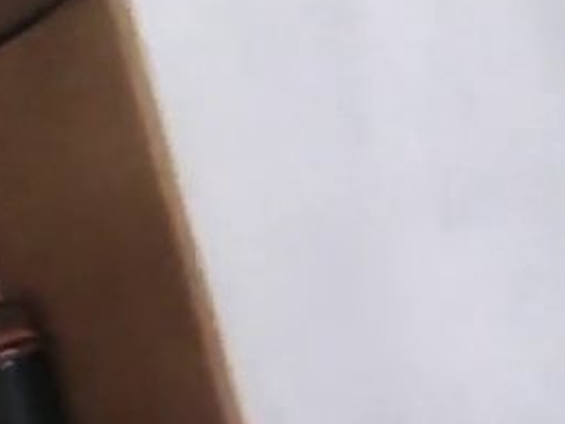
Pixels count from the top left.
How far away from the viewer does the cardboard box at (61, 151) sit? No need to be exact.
18 cm.
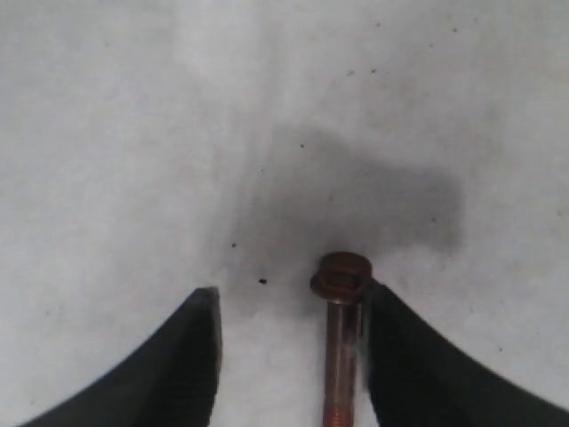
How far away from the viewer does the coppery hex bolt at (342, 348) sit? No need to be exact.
14 cm.
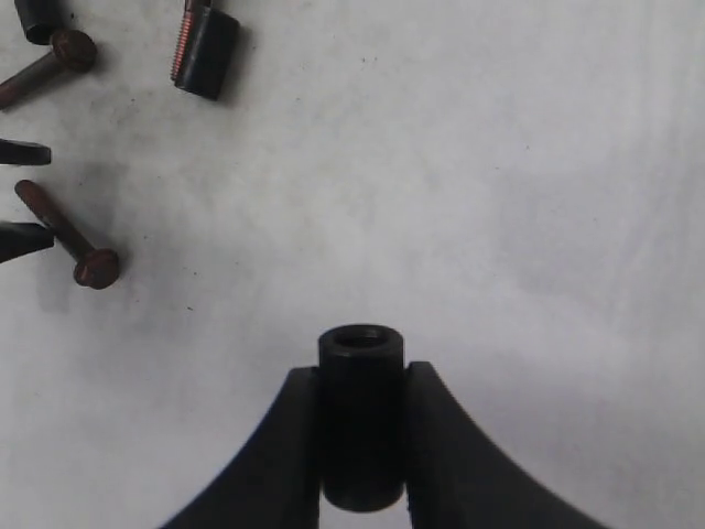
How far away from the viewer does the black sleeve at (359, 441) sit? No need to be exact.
10 cm.
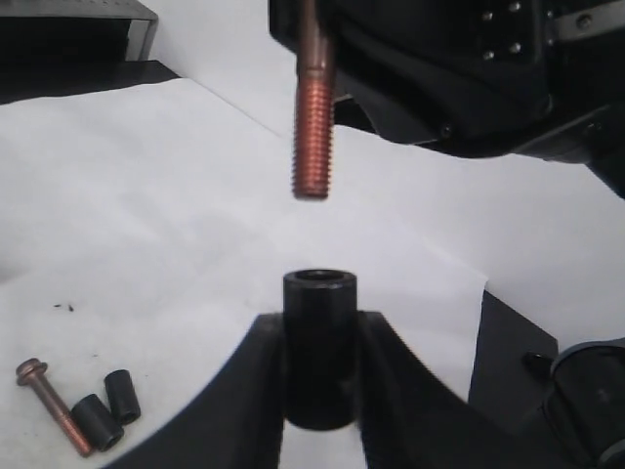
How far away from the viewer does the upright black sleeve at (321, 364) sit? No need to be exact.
11 cm.
